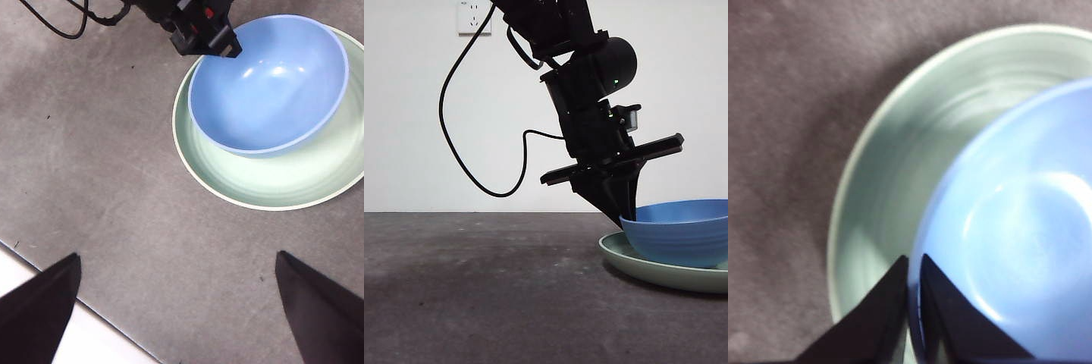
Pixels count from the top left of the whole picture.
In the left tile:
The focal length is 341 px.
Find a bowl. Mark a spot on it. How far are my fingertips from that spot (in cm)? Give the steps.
Where the fingertips would meet: pixel (180, 263), depth ≈ 12.3 cm
Bowl: pixel (270, 83), depth ≈ 35.7 cm
Forward = object depth − fingertip depth = 35.7 − 12.3 = 23.4 cm
Right of the fingertips ≈ 9.6 cm
Down from the fingertips ≈ -13.1 cm
Total distance = √(forward² + right² + down²) = √(23.4² + 9.6² + (-13.1)²) = 28.5 cm
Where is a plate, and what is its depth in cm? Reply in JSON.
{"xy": [355, 151], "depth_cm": 31.3}
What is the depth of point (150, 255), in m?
0.339
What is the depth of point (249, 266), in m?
0.313
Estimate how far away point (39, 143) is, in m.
0.417
